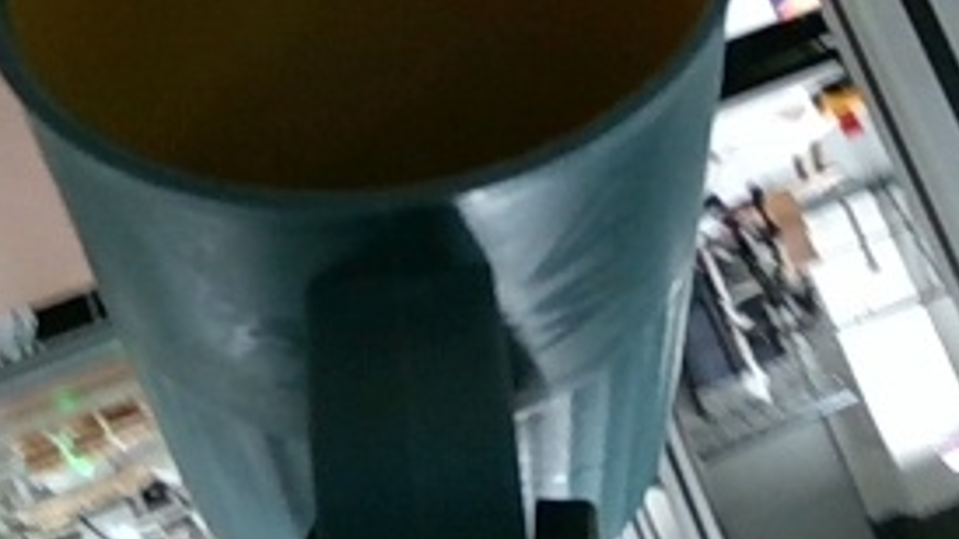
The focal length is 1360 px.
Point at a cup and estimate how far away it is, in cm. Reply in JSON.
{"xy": [355, 5], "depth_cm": 18.5}
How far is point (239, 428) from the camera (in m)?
0.144
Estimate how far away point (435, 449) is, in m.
0.117
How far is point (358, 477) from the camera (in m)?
0.116
